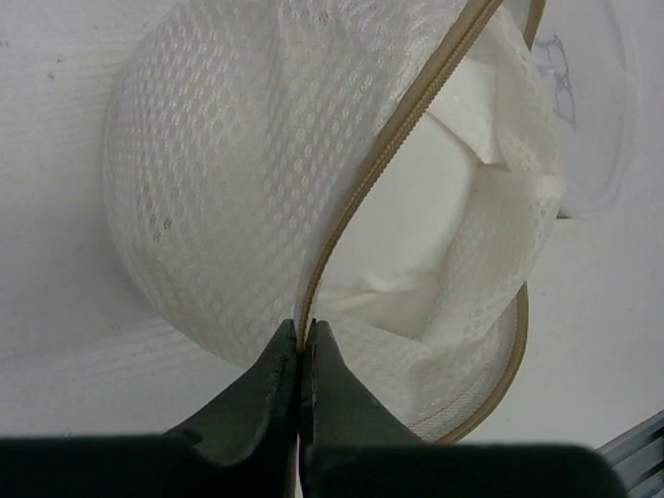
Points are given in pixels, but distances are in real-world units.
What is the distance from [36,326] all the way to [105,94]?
95 millimetres

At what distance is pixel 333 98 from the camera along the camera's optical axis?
0.137 metres

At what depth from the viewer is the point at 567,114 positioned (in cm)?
31.7

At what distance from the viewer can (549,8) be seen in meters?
0.300

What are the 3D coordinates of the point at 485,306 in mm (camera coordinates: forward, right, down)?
(209, 62, 23)

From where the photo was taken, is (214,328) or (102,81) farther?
(102,81)

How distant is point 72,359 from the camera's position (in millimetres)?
212

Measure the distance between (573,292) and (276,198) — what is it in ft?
0.881

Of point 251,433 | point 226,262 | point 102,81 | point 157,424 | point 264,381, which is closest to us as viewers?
point 251,433

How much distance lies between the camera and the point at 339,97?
137mm

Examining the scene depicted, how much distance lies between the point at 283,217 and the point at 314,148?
0.069 feet

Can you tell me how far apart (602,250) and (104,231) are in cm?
31.2

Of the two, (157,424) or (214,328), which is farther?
(157,424)

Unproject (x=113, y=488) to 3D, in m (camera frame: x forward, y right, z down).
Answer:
(0.032, -0.013, 0.015)

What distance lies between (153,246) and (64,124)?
0.248 feet

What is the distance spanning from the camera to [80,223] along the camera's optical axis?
206 millimetres

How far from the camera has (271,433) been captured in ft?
0.240

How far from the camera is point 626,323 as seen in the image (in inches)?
14.73

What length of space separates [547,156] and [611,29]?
7.77 inches

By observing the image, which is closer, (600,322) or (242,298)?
(242,298)

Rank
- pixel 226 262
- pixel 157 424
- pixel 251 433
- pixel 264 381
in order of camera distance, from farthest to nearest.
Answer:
1. pixel 157 424
2. pixel 226 262
3. pixel 264 381
4. pixel 251 433

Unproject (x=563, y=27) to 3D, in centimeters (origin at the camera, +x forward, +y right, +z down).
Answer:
(30.7, 14.1, -13.5)

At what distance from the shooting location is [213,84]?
0.497 ft
